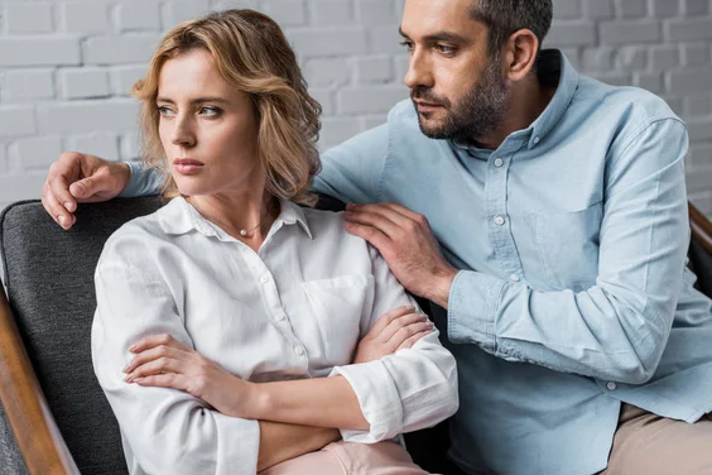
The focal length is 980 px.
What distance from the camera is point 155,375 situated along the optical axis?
1.29 metres

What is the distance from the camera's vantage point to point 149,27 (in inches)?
101

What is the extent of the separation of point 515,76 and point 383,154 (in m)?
0.28

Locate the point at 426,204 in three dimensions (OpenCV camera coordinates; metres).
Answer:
(0.13, -0.06, 1.79)

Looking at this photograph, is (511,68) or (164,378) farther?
(511,68)

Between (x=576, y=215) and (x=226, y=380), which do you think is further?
(x=576, y=215)

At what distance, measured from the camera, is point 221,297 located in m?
1.41

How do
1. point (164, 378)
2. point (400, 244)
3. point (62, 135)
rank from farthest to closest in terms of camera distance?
point (62, 135)
point (400, 244)
point (164, 378)

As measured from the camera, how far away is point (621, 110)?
65.8 inches

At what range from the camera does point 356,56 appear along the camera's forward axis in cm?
281

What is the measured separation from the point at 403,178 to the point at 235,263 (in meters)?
0.45

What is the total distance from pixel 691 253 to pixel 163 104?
4.09 feet

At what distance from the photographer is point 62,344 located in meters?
1.54

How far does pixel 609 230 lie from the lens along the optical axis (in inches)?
63.6

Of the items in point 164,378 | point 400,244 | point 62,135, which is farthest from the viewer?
point 62,135

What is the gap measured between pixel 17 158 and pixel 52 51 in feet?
0.95

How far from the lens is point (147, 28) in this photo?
2574 mm

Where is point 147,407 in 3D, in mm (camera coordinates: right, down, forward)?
(-275, 223, 1286)

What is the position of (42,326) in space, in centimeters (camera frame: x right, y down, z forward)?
(-49, 14, 154)

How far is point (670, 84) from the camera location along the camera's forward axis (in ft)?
10.7

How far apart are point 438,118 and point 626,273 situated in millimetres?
423

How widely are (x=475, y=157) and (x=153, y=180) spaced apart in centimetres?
58

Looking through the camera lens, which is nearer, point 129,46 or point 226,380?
point 226,380
